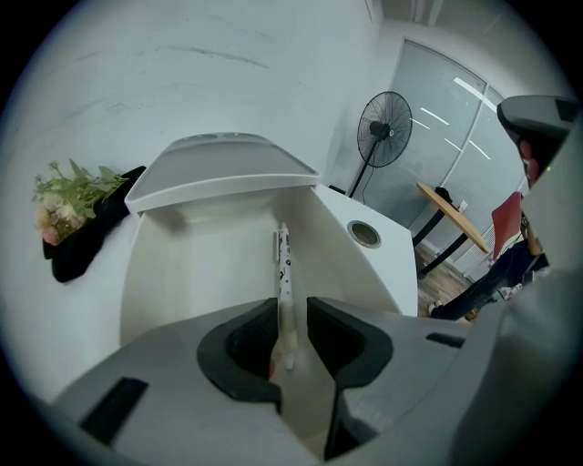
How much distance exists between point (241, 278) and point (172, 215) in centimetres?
10.1

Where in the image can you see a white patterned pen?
(284, 265)

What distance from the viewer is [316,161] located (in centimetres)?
110.3

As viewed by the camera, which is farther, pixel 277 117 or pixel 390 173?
pixel 390 173

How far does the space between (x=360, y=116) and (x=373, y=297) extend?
1.973 meters

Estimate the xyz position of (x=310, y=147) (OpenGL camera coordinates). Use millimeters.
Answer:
(126, 609, -894)

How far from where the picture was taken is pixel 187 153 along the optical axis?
14.7cm

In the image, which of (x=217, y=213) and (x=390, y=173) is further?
(x=390, y=173)

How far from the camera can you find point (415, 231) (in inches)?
67.03

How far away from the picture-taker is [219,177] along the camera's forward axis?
9.9cm

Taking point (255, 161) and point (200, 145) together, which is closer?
point (255, 161)

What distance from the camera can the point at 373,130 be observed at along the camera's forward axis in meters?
1.091

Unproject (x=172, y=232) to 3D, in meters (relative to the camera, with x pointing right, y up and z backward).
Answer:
(-0.134, 0.000, -0.125)

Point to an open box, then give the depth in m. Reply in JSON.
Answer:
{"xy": [178, 251], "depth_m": 0.125}

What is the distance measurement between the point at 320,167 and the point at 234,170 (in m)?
1.303

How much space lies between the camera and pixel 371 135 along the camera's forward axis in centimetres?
117.6

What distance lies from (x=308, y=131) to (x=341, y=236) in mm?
907

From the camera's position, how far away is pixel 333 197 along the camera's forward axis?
0.309 m

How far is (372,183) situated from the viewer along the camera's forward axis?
1736 mm
